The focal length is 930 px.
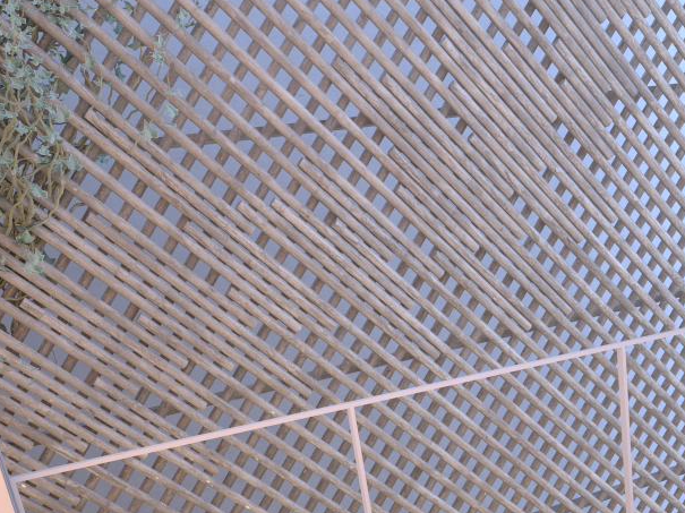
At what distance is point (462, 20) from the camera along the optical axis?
3.63 metres

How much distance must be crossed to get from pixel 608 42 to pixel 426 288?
1.44 metres

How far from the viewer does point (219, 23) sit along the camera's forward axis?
457 cm

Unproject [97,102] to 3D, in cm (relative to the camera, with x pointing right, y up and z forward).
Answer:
(-69, 39, 306)

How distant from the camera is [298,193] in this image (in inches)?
183

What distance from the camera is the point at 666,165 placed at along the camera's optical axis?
5.33m

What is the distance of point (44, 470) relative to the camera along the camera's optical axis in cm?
148

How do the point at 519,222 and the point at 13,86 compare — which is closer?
the point at 13,86

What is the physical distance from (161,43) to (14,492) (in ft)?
5.97

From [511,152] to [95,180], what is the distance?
1.77m

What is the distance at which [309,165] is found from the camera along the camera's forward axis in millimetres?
3334

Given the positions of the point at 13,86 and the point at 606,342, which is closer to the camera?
the point at 13,86

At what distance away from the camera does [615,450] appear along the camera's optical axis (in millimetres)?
3880

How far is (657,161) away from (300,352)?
67.6 inches

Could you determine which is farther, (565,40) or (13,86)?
(565,40)

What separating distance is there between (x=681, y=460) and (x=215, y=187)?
2377mm

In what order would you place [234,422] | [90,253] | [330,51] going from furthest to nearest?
[330,51]
[234,422]
[90,253]

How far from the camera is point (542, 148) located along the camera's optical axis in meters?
3.74

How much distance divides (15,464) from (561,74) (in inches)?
94.3

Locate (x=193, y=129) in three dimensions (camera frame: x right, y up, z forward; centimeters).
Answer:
(-63, 49, 452)

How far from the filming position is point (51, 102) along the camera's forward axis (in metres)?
3.01

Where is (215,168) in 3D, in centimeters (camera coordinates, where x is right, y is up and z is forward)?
(-38, 24, 320)

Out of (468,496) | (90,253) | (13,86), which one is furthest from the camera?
(468,496)
